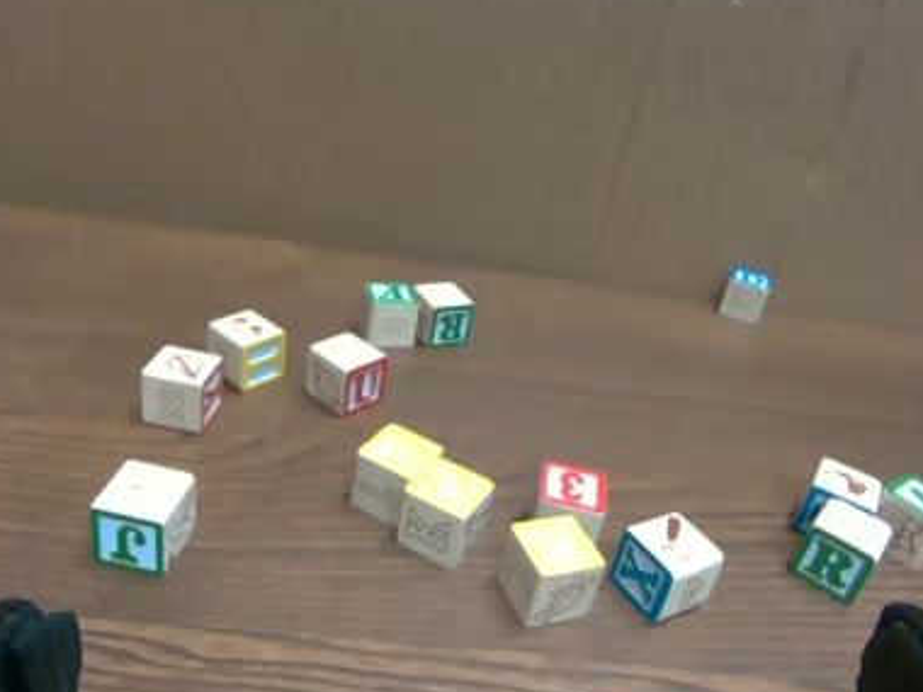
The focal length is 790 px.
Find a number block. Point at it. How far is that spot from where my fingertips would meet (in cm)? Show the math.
Where the fingertips would meet: at (431, 648), depth ~ 9.5 cm
Number block: at (142, 508), depth ~ 30.0 cm
Ahead = object depth - fingertip depth = 30.0 - 9.5 = 20.5 cm
Right of the fingertips ~ -11.2 cm
Down from the fingertips ~ 2.0 cm
Straight-line distance = sqrt(ahead**2 + right**2 + down**2) = sqrt(20.5**2 + (-11.2)**2 + 2.0**2) = 23.4 cm
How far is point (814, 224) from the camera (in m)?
0.61
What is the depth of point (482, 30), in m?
0.55
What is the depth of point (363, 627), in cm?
30.5
